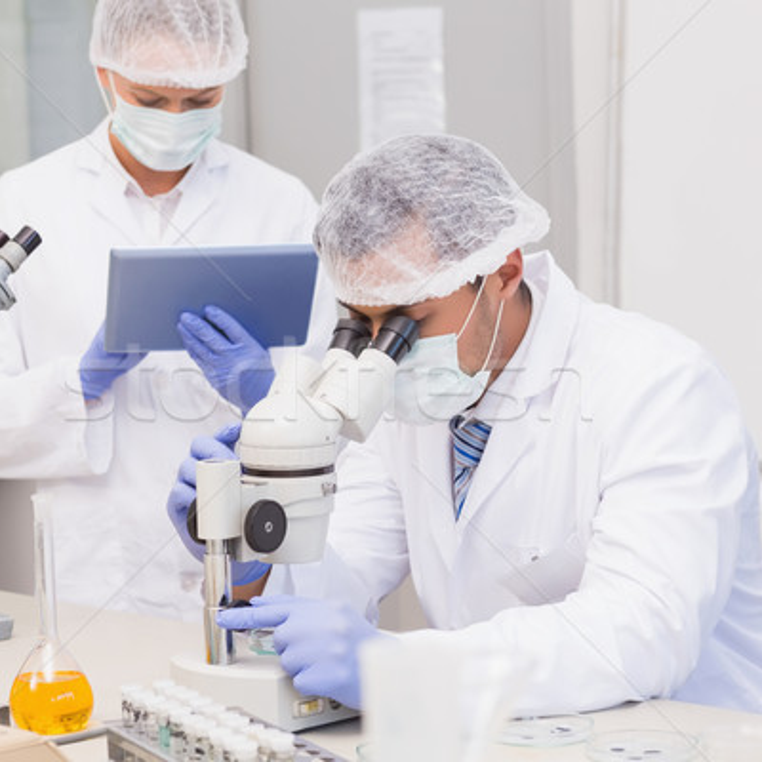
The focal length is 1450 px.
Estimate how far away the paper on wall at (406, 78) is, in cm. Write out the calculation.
Edge pixels: (399, 8), (402, 136)
Actual span ≈ 30.3 cm
Span in pixels = √((402 − 399)² + (136 − 8)²) = 128 px
Distance = focal length × actual span ÷ span in pixels = 1450 × 30.3 ÷ 128 = 343.2 cm
